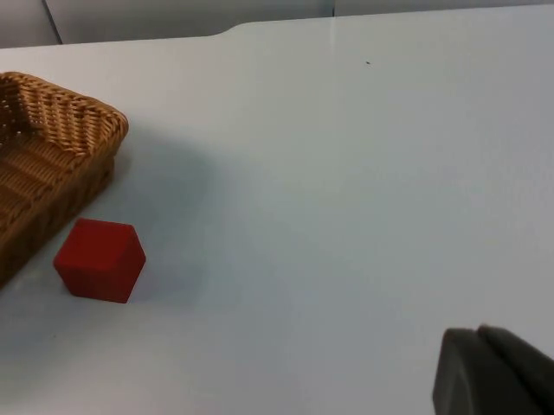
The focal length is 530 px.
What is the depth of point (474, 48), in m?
0.672
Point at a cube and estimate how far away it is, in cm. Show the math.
Pixel: (100, 259)
Opposite edges: (57, 253), (143, 266)
Span in the image = sqrt((143 - 57)**2 + (266 - 253)**2) = 87 px
Actual span ~ 7.2 cm
Depth = focal length * actual span / span in the image = 530 * 7.2 / 87 = 43.9 cm
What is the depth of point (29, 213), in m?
0.446
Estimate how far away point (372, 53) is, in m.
0.678
